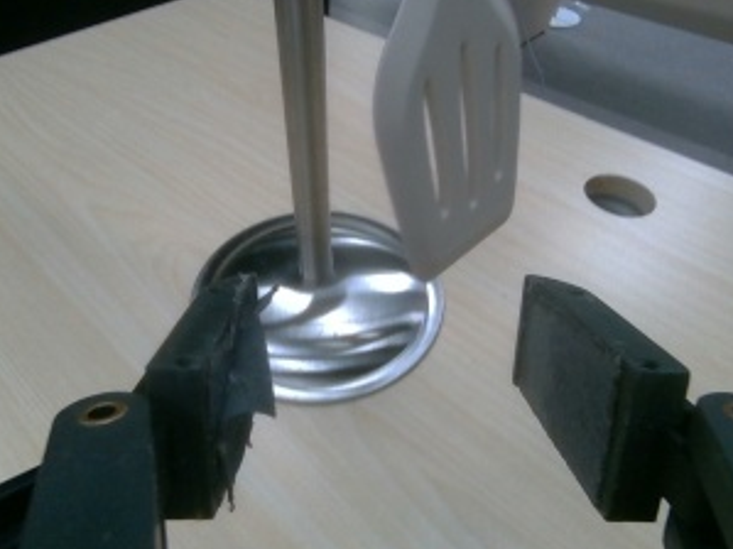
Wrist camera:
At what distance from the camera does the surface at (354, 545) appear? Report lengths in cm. 22.5 centimeters.
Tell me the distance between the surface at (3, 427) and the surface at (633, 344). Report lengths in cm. roughly 28.7 centimeters
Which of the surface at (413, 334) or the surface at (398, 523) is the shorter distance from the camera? Going with the surface at (398, 523).
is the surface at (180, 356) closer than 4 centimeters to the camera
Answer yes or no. No.
